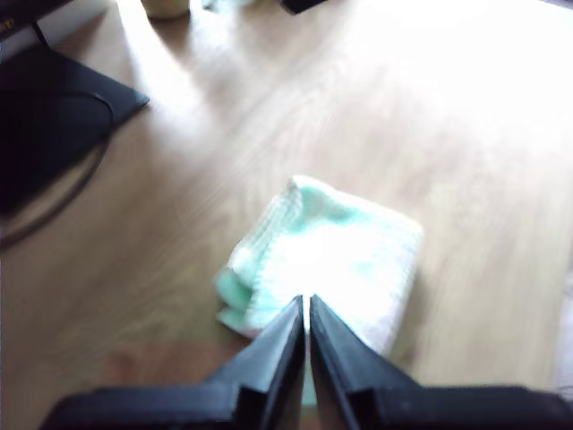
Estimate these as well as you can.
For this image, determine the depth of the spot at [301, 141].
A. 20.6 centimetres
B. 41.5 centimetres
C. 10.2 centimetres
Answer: B
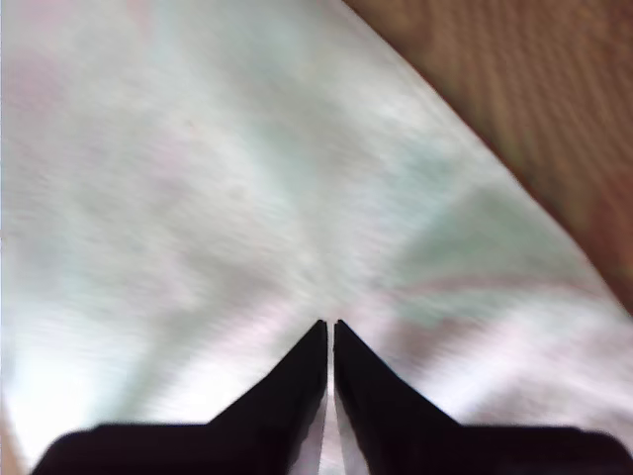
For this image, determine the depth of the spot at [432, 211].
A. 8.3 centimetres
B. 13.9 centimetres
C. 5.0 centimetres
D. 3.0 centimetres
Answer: B
